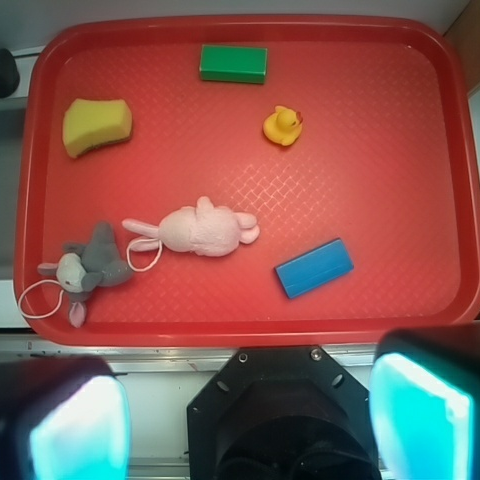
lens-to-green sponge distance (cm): 27.3
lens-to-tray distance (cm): 29.4
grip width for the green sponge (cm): 4.0
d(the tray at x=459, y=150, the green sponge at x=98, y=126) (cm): 32.2
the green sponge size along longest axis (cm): 5.9
